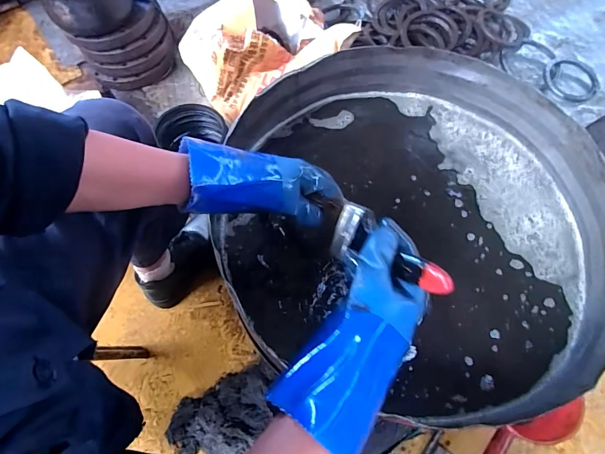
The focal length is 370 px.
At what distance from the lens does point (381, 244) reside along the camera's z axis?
37.2 cm

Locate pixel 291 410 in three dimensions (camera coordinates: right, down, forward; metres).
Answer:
(-0.009, 0.149, 0.293)

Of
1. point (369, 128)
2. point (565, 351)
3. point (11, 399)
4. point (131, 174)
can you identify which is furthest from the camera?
point (369, 128)

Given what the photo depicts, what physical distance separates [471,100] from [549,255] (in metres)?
0.278

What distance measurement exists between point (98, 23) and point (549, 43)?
3.806 ft

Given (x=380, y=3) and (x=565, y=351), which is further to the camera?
(x=380, y=3)

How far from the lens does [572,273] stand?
54.8 centimetres

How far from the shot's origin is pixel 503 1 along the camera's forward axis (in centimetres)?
112.7

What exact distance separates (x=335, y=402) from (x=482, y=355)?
11.71 inches

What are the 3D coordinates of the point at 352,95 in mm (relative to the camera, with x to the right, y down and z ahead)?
(86, -228, 666)

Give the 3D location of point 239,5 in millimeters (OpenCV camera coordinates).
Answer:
(-149, -511, 881)

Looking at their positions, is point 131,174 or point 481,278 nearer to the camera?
point 131,174

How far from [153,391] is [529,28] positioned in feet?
4.353

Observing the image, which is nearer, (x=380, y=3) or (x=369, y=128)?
(x=369, y=128)

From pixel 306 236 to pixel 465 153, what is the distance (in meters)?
0.305

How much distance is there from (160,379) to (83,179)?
53.6 centimetres

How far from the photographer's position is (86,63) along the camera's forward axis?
1033 mm

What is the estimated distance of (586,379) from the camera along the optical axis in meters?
0.430

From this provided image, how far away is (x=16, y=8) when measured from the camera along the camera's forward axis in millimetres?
1083

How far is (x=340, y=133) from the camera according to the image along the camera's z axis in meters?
0.638

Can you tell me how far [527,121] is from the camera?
0.603 metres

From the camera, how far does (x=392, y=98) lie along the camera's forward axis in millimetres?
671

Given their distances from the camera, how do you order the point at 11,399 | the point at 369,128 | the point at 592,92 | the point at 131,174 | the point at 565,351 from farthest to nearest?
the point at 592,92, the point at 369,128, the point at 565,351, the point at 131,174, the point at 11,399
